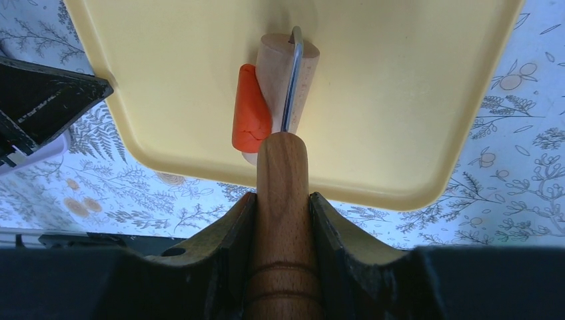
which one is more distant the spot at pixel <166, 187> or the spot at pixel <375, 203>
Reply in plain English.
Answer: Comparing how far the spot at pixel <166, 187> and the spot at pixel <375, 203> are from the camera, the farther is the spot at pixel <166, 187>.
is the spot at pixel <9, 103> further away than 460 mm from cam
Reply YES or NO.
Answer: NO
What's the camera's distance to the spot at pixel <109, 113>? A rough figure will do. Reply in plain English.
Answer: The camera is separated from the spot at pixel <109, 113> by 295 mm.
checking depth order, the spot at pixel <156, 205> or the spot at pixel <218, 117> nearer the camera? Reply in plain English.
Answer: Checking the spot at pixel <156, 205> against the spot at pixel <218, 117>, the one with less depth is the spot at pixel <218, 117>.
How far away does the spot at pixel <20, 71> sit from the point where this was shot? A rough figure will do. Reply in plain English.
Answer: The spot at pixel <20, 71> is at a depth of 202 mm.
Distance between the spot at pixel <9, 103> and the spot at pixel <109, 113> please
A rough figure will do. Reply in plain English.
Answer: Taking depth into account, the spot at pixel <9, 103> and the spot at pixel <109, 113> are 96 mm apart.
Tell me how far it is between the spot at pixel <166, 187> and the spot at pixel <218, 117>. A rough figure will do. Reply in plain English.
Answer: The spot at pixel <218, 117> lies at a distance from the spot at pixel <166, 187> of about 136 mm.
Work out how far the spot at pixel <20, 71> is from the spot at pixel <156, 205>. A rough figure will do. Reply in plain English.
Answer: A straight line from the spot at pixel <20, 71> to the spot at pixel <156, 205> would be 209 mm long.
